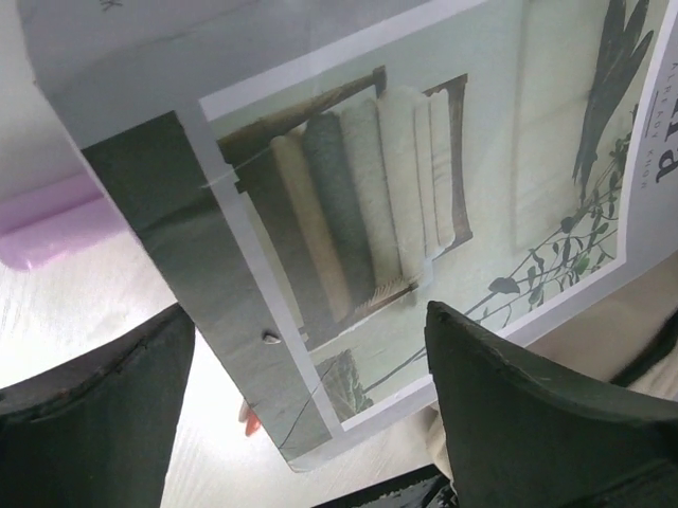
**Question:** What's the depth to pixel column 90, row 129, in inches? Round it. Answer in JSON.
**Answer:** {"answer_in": 3}

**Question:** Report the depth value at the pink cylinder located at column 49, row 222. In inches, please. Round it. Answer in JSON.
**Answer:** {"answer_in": 5}

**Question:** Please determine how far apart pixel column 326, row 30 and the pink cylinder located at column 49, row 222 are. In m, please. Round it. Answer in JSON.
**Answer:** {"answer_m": 0.11}

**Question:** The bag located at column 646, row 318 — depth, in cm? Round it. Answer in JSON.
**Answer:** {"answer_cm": 32}

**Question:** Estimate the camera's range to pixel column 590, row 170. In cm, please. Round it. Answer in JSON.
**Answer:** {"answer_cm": 16}

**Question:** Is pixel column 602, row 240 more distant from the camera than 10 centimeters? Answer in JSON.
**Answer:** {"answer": true}

